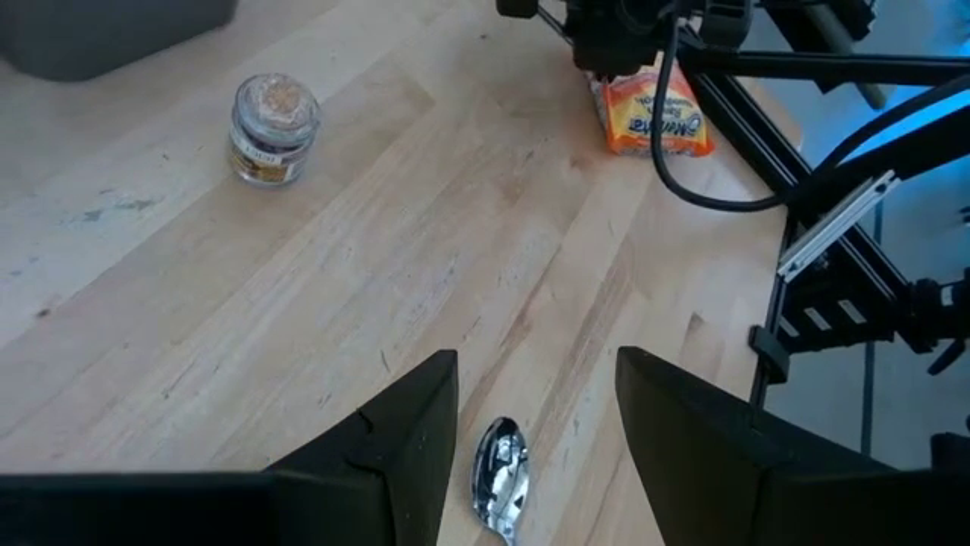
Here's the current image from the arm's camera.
Estimate the actual length of the small jar. -> 59 mm
Before I pick it up, is the small jar wider than 20 mm? -> yes
Tell me the distance from the viewpoint to the yellow snack bag. -> 433 mm
Which is the more faraway one, the small jar or the metal spoon at pixel (500, 470)? -> the metal spoon
